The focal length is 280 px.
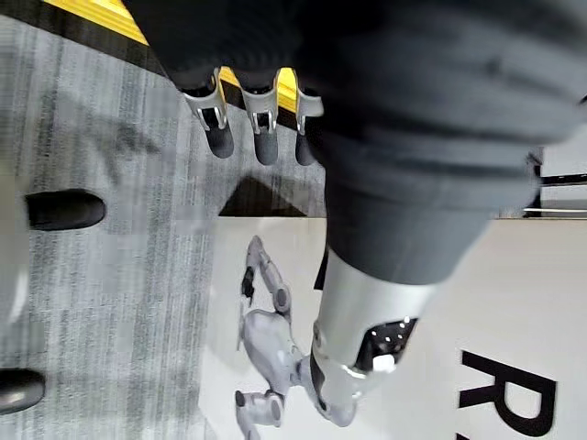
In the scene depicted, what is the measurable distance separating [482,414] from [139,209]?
2.001 ft

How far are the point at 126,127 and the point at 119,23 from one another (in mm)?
190

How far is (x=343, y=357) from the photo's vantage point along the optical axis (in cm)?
9.8

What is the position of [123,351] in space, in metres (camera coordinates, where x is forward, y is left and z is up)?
(0.555, 0.361, -0.252)

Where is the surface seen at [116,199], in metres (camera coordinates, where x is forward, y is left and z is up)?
(0.535, 0.362, 0.053)

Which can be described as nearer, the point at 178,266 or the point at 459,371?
the point at 459,371

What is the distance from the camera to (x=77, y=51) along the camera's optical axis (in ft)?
1.61

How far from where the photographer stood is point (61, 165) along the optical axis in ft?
1.59

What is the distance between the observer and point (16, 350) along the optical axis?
46.3 cm

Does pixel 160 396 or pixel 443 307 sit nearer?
pixel 443 307

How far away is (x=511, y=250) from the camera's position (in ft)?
0.67

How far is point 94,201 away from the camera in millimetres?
502

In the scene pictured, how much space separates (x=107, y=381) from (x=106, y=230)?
300mm

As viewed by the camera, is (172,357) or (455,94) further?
(172,357)

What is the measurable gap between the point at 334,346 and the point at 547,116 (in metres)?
0.09

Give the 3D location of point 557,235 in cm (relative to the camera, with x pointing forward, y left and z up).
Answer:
(18.6, -17.3, -0.6)

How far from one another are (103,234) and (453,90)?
2.081 feet

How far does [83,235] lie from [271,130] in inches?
20.62

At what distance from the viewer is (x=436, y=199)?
0.171 feet

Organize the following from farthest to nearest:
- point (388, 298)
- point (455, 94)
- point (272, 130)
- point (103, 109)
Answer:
1. point (103, 109)
2. point (272, 130)
3. point (388, 298)
4. point (455, 94)

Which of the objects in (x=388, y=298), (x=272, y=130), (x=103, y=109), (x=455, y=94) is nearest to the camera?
(x=455, y=94)

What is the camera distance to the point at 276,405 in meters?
0.38

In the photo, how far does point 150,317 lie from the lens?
1.908 ft
